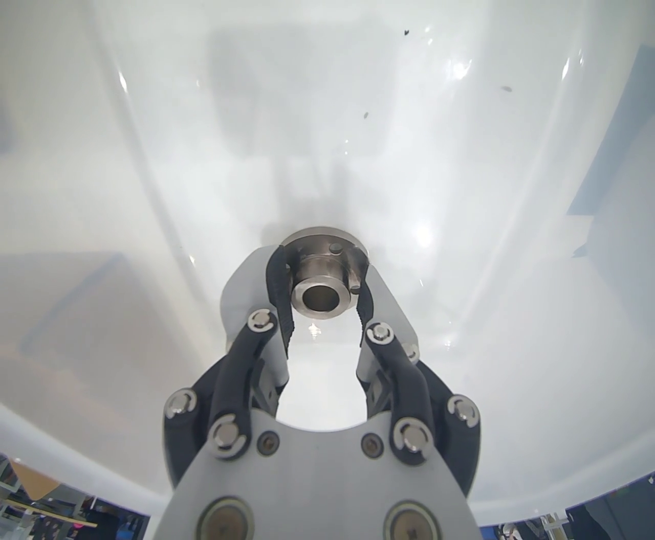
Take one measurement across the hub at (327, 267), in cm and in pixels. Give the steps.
Actual size ≈ 4.6 cm
Endpoints: (321, 227), (335, 316)
Apparent size = √((335 − 321)² + (316 − 227)²) = 90 px
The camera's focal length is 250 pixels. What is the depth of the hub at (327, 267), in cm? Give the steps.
Distance from the camera = focal length × actual size ÷ apparent size = 250 × 4.6 ÷ 90 = 12.8 cm
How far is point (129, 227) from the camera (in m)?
0.126
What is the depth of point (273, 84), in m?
0.088
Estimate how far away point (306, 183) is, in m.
0.109
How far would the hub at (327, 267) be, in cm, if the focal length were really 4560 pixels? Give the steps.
Distance from the camera = focal length × actual size ÷ apparent size = 4560 × 4.6 ÷ 90 = 233.1 cm
